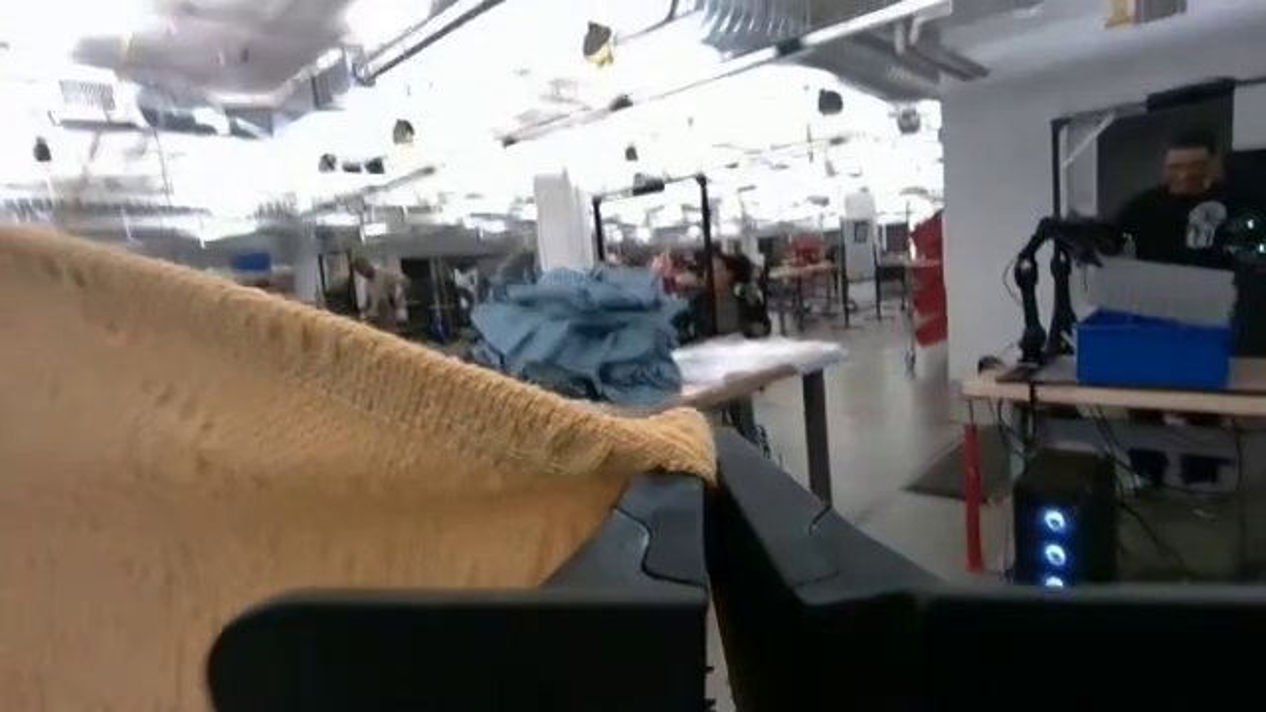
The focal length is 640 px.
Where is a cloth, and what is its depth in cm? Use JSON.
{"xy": [582, 323], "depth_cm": 170.3}
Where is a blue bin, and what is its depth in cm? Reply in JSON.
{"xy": [1140, 353], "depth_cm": 247.1}
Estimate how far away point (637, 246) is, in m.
4.643
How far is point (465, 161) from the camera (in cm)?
528.6
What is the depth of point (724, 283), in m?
3.929
